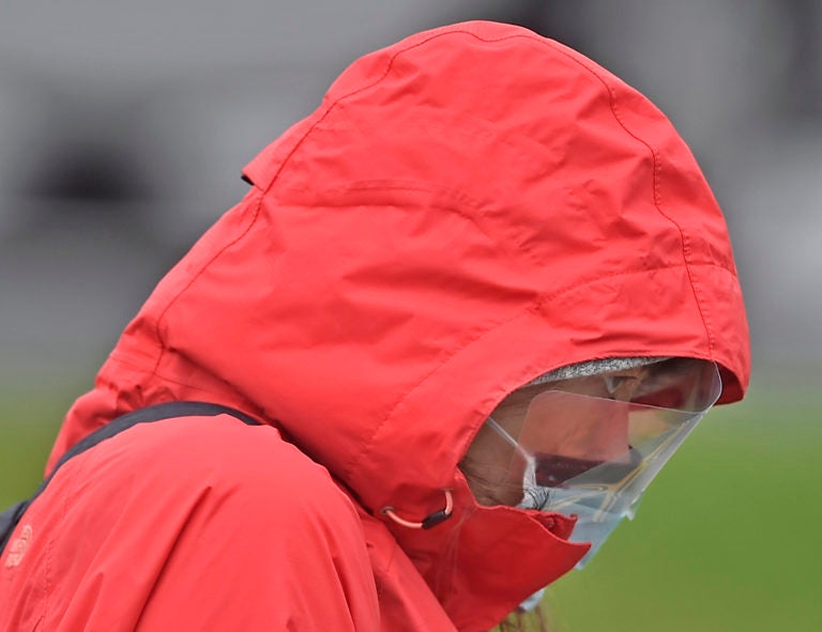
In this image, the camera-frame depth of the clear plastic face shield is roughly 108 cm.
